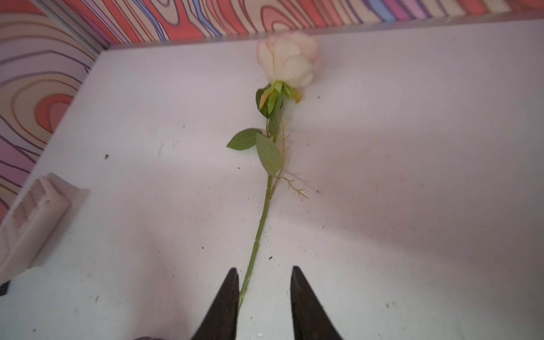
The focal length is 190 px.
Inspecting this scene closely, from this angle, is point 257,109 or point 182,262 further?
point 257,109

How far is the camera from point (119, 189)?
29.7 cm

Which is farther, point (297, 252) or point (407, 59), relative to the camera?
point (407, 59)

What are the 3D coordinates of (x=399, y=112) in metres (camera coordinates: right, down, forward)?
(0.155, -0.060, 0.213)

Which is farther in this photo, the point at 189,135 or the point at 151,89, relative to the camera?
the point at 151,89

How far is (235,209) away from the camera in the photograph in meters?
0.230

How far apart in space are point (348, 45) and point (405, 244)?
0.800 feet

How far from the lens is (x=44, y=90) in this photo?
42.9cm

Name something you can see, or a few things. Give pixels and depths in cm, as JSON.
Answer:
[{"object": "cream rose", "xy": [287, 57], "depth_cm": 21.7}, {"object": "counter", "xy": [412, 176], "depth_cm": 18.8}]

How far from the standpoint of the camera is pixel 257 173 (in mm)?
237

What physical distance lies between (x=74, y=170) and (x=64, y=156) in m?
0.055

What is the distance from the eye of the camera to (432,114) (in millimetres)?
202

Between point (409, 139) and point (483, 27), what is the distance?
16.1cm

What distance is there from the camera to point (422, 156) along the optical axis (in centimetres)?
19.1

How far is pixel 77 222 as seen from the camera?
299 mm

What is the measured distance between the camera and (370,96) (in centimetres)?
22.8

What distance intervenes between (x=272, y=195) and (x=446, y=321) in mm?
171

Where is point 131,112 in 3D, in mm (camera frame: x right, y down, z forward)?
(-242, -101, 354)
